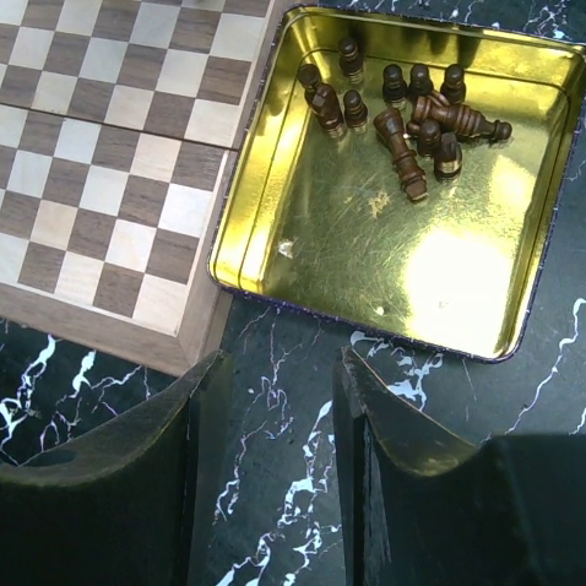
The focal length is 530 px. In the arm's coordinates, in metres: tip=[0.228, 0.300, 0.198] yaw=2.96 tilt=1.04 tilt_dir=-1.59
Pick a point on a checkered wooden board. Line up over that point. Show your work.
Checkered wooden board: pixel (130, 64)
Going straight down, the gripper lands at: (366, 369)
Error right in the picture ≈ -0.149 m
Error up in the picture ≈ 0.203 m
Picture right, in the arm's axes = (cos(yaw), sin(yaw)) = (cos(2.96), sin(2.96)) = (-0.984, 0.181)
Picture up, in the arm's axes = (-sin(yaw), cos(yaw)) = (-0.181, -0.984)
Move = error right × picture right + error up × picture up = -0.149 × (-0.984, 0.181) + 0.203 × (-0.181, -0.984) = (0.110, -0.227) m
Target = tip + move = (0.228, 0.300) + (0.110, -0.227) = (0.338, 0.073) m
Distance to move = √(0.110² + (-0.227)²) = 0.252 m
Lined up before the move (within 0.02 m)? 0.252 ≥ 0.02, so no
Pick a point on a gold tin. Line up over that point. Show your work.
Gold tin: pixel (418, 270)
Going straight down, the gripper lands at: (366, 369)
Error right in the picture ≈ 0.033 m
Error up in the picture ≈ 0.059 m
Picture right, in the arm's axes = (cos(yaw), sin(yaw)) = (cos(2.96), sin(2.96)) = (-0.984, 0.181)
Picture up, in the arm's axes = (-sin(yaw), cos(yaw)) = (-0.181, -0.984)
Move = error right × picture right + error up × picture up = 0.033 × (-0.984, 0.181) + 0.059 × (-0.181, -0.984) = (-0.043, -0.052) m
Target = tip + move = (0.228, 0.300) + (-0.043, -0.052) = (0.185, 0.248) m
Distance to move = √((-0.043)² + (-0.052)²) = 0.067 m
Lined up before the move (within 0.02 m)? 0.067 ≥ 0.02, so no
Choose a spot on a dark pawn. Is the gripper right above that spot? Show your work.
Dark pawn: pixel (394, 88)
Going straight down, the gripper lands at: (366, 369)
Error right in the picture ≈ 0.023 m
Error up in the picture ≈ 0.166 m
Picture right, in the arm's axes = (cos(yaw), sin(yaw)) = (cos(2.96), sin(2.96)) = (-0.984, 0.181)
Picture up, in the arm's axes = (-sin(yaw), cos(yaw)) = (-0.181, -0.984)
Move = error right × picture right + error up × picture up = 0.023 × (-0.984, 0.181) + 0.166 × (-0.181, -0.984) = (-0.053, -0.159) m
Target = tip + move = (0.228, 0.300) + (-0.053, -0.159) = (0.175, 0.141) m
Distance to move = √((-0.053)² + (-0.159)²) = 0.168 m
Lined up (within 0.02 m)? 0.168 ≥ 0.02, so no
